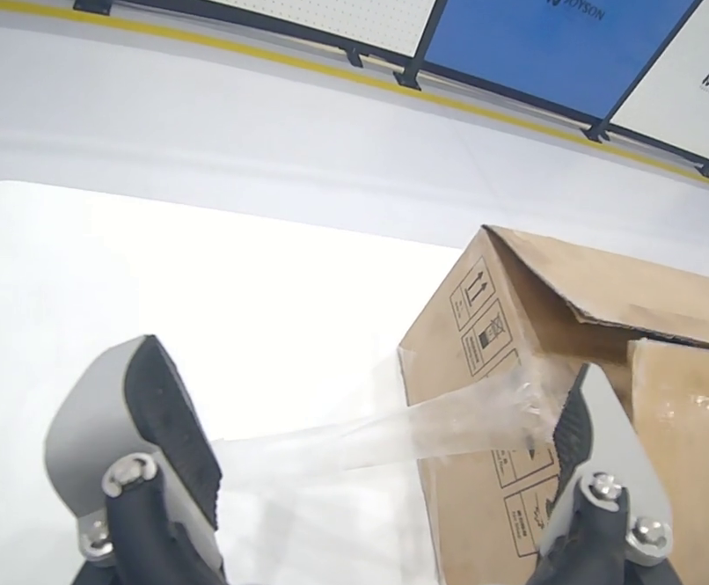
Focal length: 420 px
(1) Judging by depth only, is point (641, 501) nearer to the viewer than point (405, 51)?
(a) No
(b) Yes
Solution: b
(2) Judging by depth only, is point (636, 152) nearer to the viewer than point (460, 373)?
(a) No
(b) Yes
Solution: a
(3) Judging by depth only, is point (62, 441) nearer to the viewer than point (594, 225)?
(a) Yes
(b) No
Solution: a
